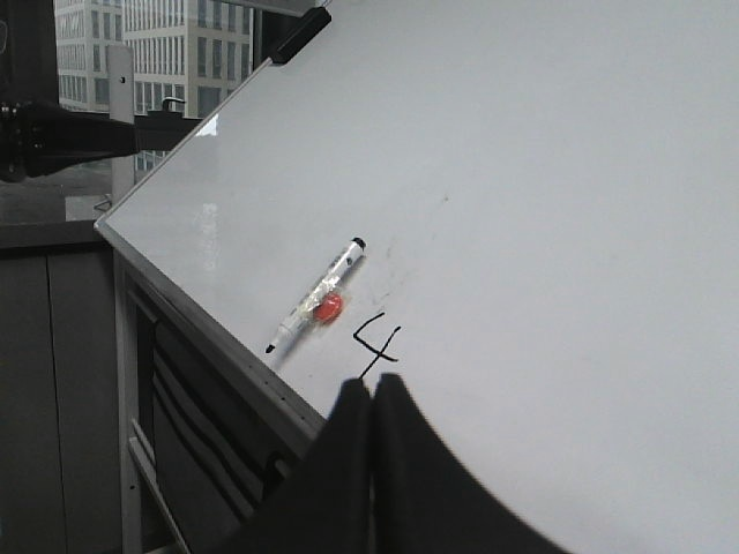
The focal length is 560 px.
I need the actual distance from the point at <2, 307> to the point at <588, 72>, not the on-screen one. 999 mm
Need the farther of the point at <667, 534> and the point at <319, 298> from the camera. the point at <319, 298>
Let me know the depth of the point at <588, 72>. 504 mm
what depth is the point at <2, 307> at 994 mm
